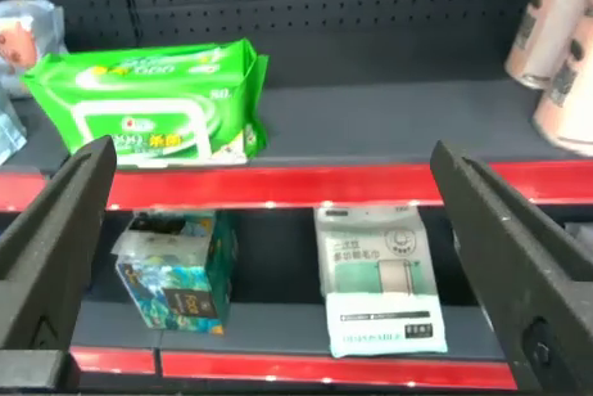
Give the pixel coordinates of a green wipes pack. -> x=155, y=100
